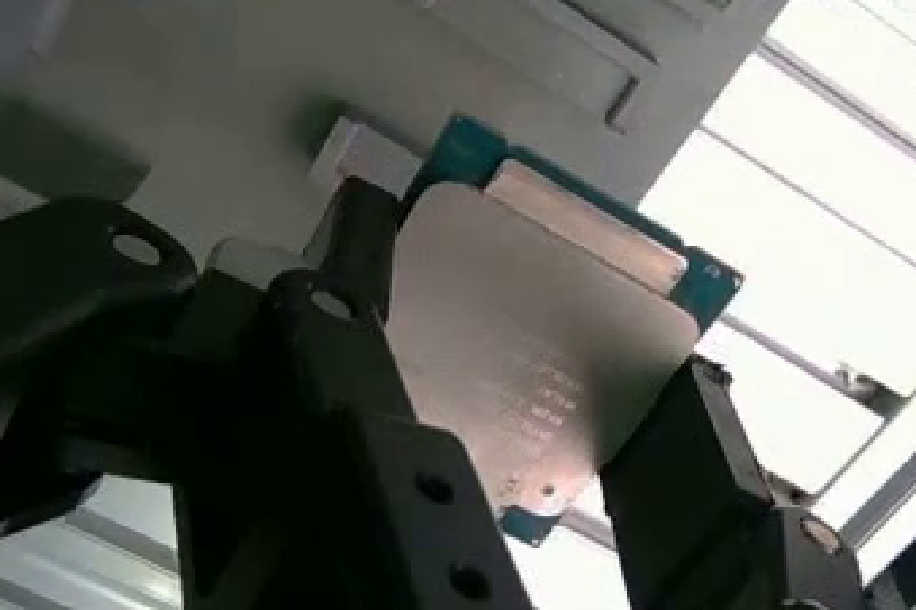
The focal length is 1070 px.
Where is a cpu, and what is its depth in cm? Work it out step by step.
Location: (549, 365)
Edges: (398, 236), (644, 417)
Size in pixels = √((644 − 398)² + (417 − 236)²) = 305 px
Real size ≈ 4.2 cm
Distance from the camera = focal length × real size ÷ size in pixels = 1070 × 4.2 ÷ 305 = 14.7 cm
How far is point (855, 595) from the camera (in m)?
0.11
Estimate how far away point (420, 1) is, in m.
0.23
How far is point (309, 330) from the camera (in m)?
0.10
